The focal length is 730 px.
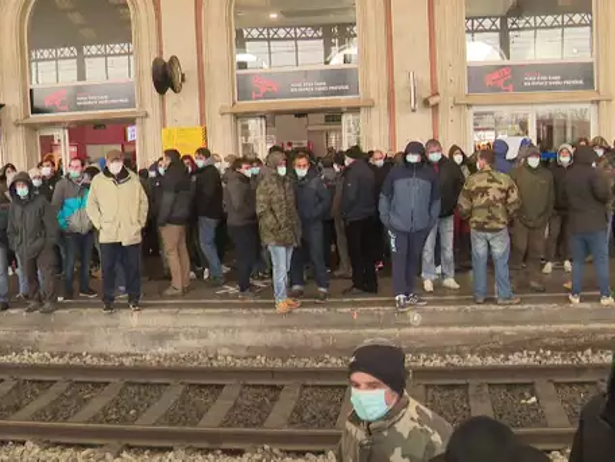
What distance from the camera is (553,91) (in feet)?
51.7

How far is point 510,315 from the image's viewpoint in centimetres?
923

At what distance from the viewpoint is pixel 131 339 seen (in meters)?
9.89

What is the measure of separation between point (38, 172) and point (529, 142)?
7.22 metres

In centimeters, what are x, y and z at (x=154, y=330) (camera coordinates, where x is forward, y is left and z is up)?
(987, 203, -132)

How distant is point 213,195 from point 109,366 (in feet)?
11.9

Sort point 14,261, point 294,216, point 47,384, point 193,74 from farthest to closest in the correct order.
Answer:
point 193,74 → point 14,261 → point 294,216 → point 47,384

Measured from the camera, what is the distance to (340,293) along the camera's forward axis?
10.7 metres

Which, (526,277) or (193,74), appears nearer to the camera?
(526,277)

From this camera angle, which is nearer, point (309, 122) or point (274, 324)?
point (274, 324)

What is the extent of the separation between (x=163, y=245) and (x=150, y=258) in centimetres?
302

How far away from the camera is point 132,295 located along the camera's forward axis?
33.6 feet

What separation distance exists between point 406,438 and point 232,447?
369cm

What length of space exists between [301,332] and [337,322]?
1.60ft

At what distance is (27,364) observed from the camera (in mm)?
8918

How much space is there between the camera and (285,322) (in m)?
9.54

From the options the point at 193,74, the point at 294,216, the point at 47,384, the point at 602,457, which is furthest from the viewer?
the point at 193,74

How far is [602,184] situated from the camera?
8.99 metres

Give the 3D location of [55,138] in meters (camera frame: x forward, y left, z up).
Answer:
(17.96, 6.04, 2.22)

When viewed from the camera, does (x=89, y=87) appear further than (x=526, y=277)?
Yes

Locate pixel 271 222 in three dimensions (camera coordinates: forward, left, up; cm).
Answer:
(981, 47, 12)

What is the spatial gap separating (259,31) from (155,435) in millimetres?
11936

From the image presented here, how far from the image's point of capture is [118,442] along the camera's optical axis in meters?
6.62
